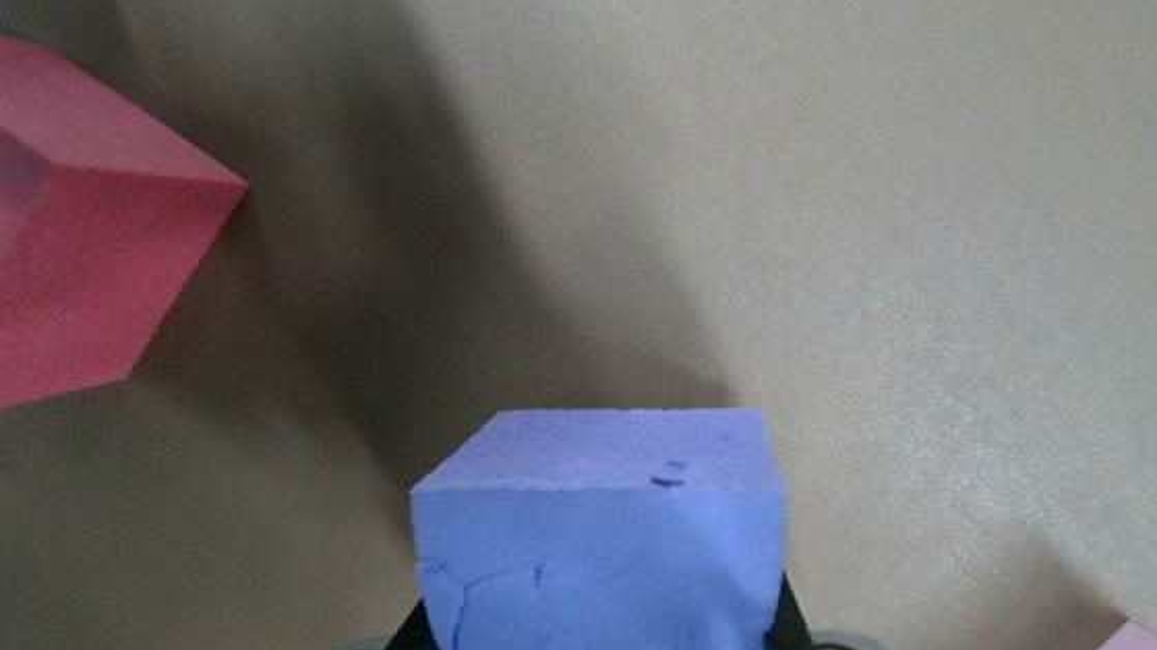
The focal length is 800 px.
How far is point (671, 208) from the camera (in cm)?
19.1
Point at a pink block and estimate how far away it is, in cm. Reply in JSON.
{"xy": [112, 203], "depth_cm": 15.4}
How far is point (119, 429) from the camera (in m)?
0.20
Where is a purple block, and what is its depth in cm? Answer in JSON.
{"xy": [601, 545], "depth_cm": 11.9}
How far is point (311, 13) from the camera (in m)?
0.19
